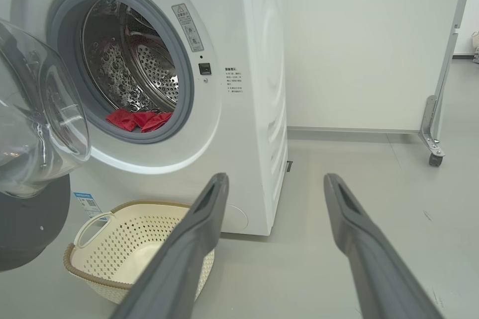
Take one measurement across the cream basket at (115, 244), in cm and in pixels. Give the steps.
Physical size ≈ 23.9 cm
Edges: (87, 283), (148, 201)
Size in pixels = √((148 - 87)² + (283 - 201)²) = 102 px
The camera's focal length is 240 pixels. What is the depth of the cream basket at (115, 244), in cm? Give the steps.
Depth = focal length × physical size / size in pixels = 240 × 23.9 / 102 = 56.2 cm
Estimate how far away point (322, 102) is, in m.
1.05
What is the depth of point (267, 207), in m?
0.62
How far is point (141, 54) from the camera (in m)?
0.77
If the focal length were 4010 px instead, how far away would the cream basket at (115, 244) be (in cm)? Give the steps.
Depth = focal length × physical size / size in pixels = 4010 × 23.9 / 102 = 939.6 cm
